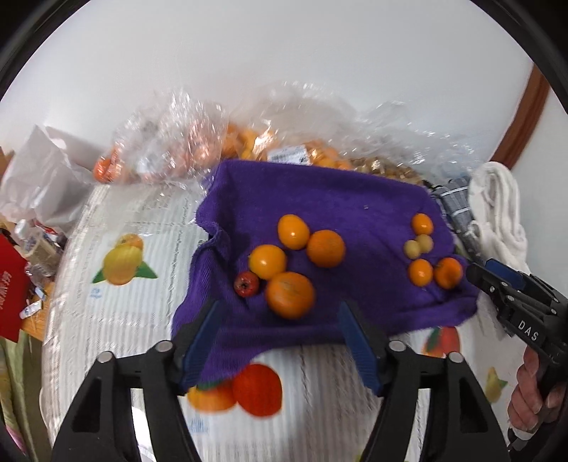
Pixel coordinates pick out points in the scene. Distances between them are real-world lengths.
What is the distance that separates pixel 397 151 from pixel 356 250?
8.13 inches

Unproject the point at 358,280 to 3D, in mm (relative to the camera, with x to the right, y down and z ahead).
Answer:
(86, 36, 227)

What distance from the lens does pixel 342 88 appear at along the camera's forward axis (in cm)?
29.2

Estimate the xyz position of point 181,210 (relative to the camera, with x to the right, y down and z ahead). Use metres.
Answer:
(-0.122, -0.045, 0.247)

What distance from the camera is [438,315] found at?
0.618 ft

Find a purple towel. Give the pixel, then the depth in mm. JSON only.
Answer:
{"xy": [319, 198], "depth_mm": 287}

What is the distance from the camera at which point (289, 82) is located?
0.266 meters

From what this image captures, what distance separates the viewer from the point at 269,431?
0.137m

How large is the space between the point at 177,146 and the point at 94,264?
0.596 ft

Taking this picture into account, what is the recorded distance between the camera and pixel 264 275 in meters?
0.193

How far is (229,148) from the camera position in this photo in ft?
0.895

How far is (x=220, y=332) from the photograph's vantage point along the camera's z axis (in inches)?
5.76

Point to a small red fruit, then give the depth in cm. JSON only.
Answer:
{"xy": [246, 283], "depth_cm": 19.0}

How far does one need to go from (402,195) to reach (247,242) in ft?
0.829

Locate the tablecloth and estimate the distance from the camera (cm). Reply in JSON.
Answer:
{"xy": [117, 263], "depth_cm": 19.5}

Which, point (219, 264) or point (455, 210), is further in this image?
point (455, 210)

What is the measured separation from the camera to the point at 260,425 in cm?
13.9

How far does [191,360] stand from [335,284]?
0.176m

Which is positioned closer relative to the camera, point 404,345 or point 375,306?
point 404,345
